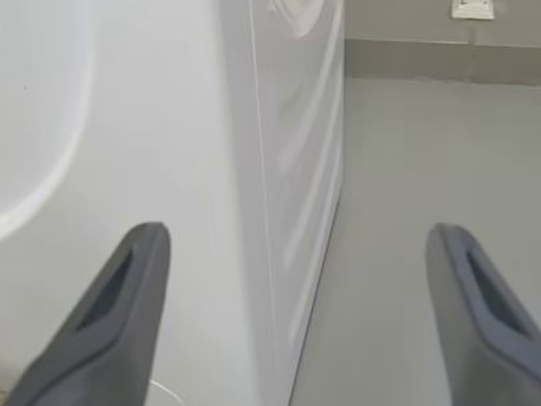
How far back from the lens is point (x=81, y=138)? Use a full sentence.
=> Relative to the camera, point (x=81, y=138) sits at a depth of 365 mm.
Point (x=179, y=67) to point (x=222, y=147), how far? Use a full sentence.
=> The 3D distance between point (x=179, y=67) and point (x=222, y=147) comes to 49 mm.
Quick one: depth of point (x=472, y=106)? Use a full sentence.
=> The distance from the camera to point (x=472, y=106) comes out to 1018 mm.
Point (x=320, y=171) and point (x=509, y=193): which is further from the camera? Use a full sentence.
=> Of point (x=320, y=171) and point (x=509, y=193), the camera is farther from point (x=509, y=193).
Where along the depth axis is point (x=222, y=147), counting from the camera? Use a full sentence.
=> The distance from the camera to point (x=222, y=147) is 344 mm.
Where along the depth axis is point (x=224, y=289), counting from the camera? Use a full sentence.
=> The estimated depth of point (x=224, y=289) from the camera is 411 mm.
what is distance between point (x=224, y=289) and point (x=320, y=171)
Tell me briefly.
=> Straight-line distance, point (x=224, y=289) to point (x=320, y=171): 267 mm.
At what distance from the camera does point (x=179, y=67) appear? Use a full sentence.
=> The distance between the lens and point (x=179, y=67) is 319 mm.
